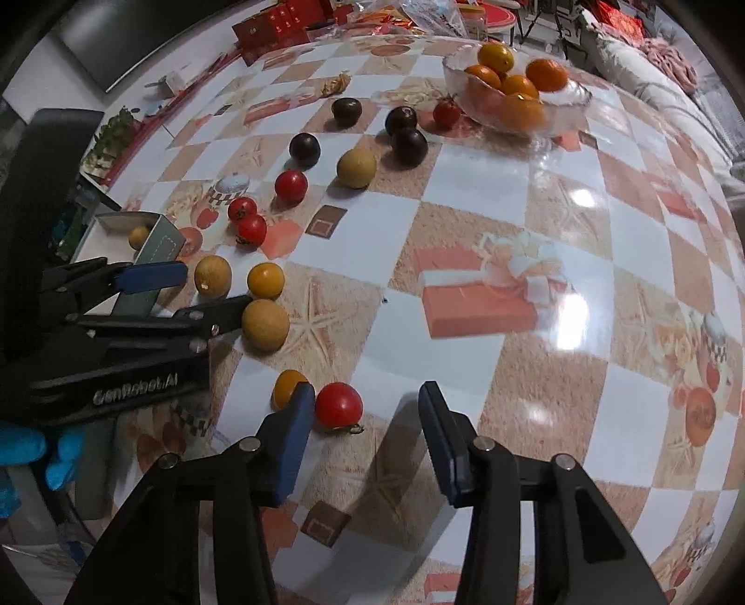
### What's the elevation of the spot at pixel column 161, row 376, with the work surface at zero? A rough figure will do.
68 millimetres

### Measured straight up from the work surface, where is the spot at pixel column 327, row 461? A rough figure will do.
0 millimetres

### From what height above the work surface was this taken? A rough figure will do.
139 millimetres

